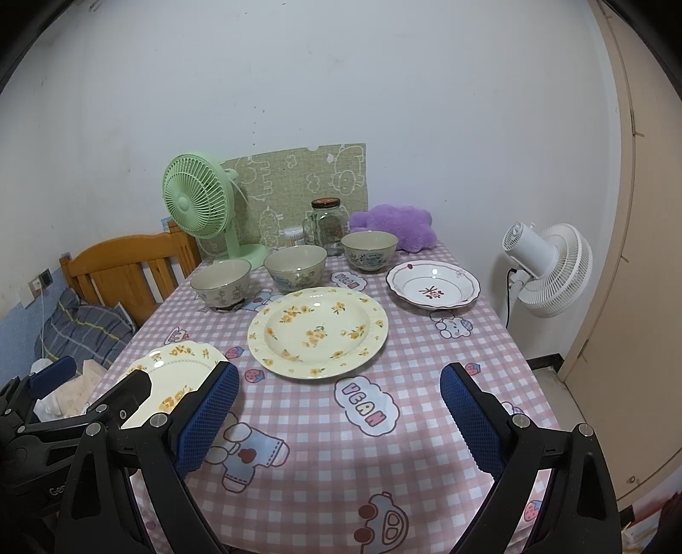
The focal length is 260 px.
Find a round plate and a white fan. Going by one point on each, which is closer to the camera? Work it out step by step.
Round plate: at (320, 331), depth: about 40.8 cm
White fan: at (555, 258), depth: about 52.8 cm
Comparison: 40.8 < 52.8
Closer to the camera: round plate
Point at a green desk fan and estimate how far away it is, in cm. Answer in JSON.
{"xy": [197, 187], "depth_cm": 46.2}
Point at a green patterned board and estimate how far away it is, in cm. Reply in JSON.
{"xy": [280, 183], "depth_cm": 67.9}
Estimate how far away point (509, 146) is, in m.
0.576
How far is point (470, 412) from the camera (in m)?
0.082
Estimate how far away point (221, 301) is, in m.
0.446
